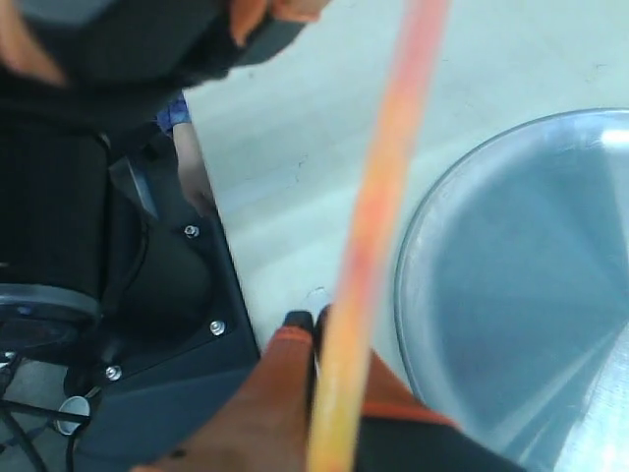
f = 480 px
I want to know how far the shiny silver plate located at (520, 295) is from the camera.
It's 29.0 centimetres away.
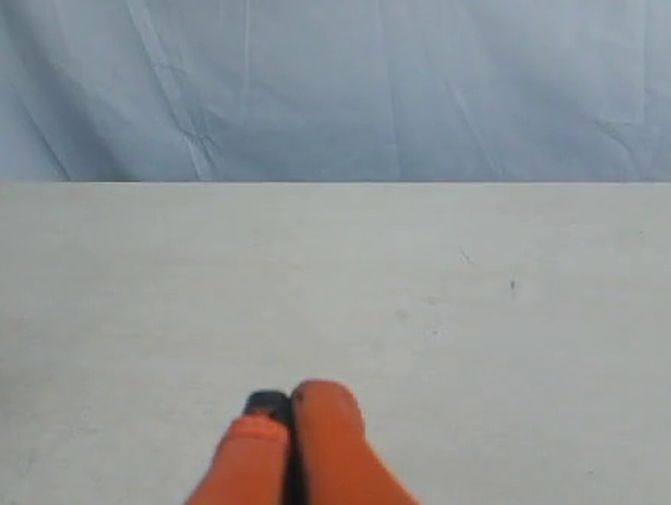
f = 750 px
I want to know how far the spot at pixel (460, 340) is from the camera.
It's 48.4 centimetres away.
